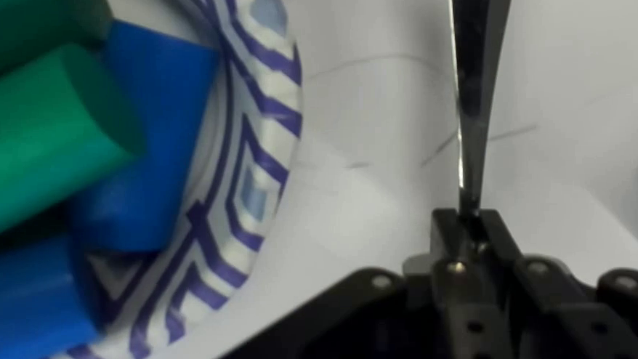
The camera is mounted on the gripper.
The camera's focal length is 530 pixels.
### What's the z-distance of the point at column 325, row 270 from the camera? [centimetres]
18.3 centimetres.

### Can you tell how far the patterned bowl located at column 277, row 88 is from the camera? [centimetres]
14.0 centimetres.

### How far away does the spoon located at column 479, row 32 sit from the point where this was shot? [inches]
5.8 inches.

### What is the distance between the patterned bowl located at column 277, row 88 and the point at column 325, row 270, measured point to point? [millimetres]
71 millimetres.

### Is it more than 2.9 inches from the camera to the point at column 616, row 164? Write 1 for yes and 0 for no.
1

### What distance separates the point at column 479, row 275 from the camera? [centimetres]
12.5 centimetres.

